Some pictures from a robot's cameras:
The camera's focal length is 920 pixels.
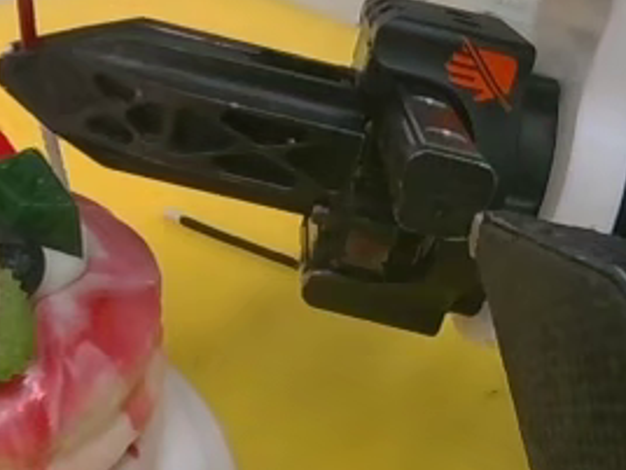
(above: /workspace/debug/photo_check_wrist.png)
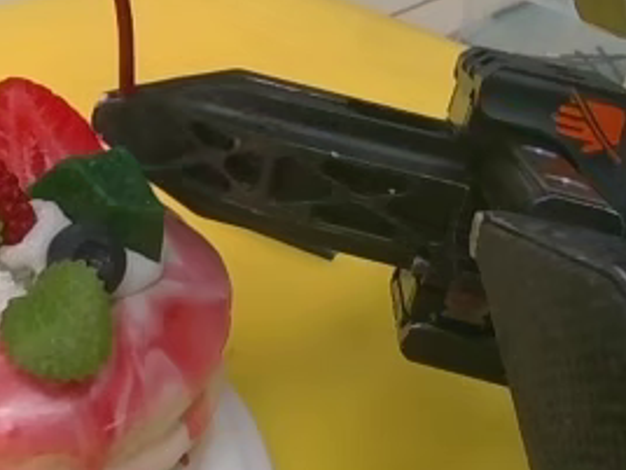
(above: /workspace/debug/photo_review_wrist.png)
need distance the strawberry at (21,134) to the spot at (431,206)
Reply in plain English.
~3.1 in
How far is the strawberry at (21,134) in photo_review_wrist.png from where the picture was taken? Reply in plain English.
Around 6.8 in.
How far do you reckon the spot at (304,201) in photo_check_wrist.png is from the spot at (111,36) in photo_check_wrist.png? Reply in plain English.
Just about 1.9 in.
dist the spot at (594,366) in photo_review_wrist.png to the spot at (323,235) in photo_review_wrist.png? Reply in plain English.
I get 4.3 in.
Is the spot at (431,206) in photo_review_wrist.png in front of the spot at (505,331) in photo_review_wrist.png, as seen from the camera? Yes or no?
no
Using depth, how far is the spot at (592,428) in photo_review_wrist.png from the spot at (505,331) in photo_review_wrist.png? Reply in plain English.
Best guess: 0.7 in.
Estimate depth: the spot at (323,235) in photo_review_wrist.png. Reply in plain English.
It's 7.3 in away.
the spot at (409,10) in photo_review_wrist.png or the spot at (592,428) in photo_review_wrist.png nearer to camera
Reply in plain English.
The closer one is the spot at (592,428) in photo_review_wrist.png.
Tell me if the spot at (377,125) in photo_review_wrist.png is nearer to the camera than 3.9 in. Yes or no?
no
